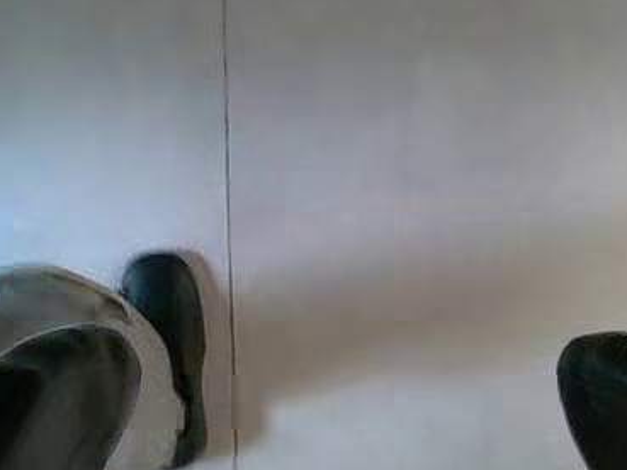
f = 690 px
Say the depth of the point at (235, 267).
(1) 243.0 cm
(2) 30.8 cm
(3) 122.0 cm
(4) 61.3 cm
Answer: 4
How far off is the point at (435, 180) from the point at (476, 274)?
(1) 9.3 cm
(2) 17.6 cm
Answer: 1
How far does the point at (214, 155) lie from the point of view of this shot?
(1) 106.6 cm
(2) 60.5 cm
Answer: 2
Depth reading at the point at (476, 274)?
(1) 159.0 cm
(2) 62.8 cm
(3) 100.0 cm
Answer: 2
